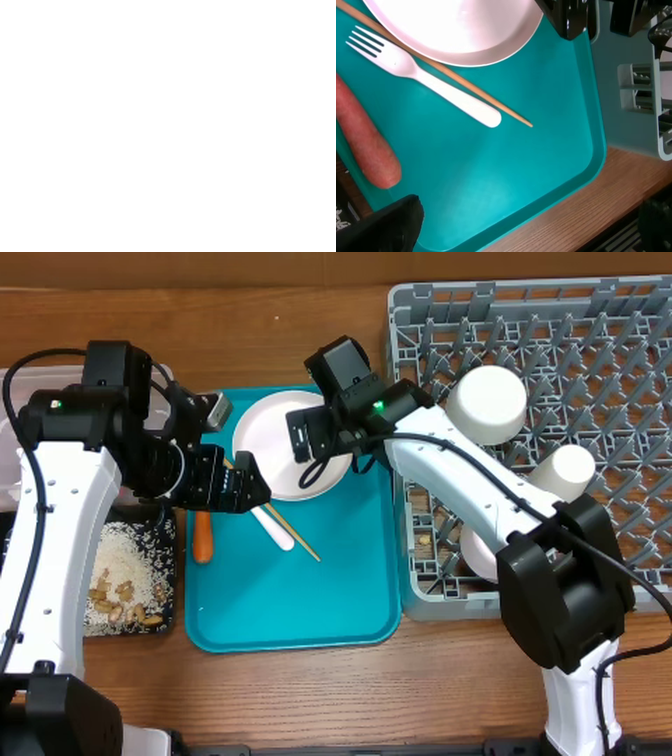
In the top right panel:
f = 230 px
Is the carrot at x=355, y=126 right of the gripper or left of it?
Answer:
For the carrot at x=355, y=126, it's left.
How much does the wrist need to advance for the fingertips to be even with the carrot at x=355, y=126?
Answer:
That'd be 10.5cm.
